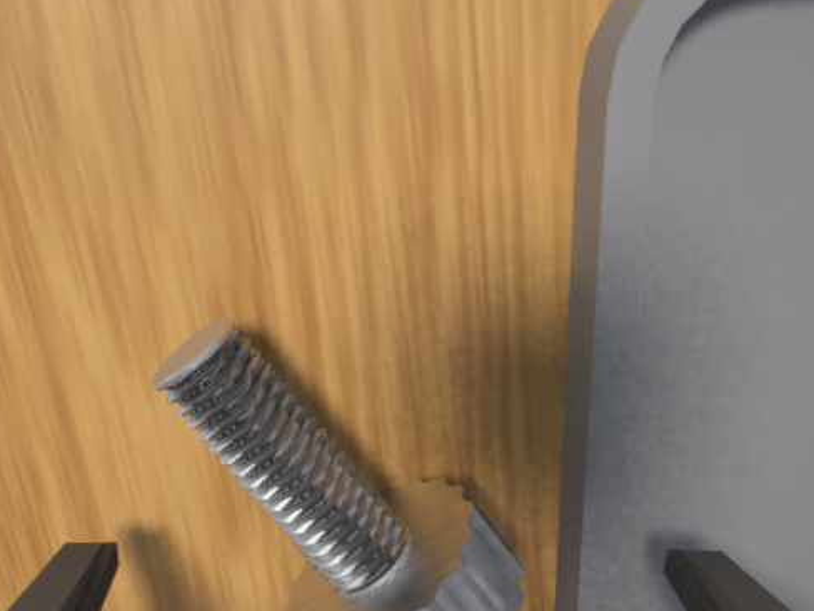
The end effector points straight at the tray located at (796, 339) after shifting 7 cm to the right and 3 cm up.
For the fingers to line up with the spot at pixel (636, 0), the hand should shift 3 cm to the right.
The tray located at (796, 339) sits 14 cm from the camera.
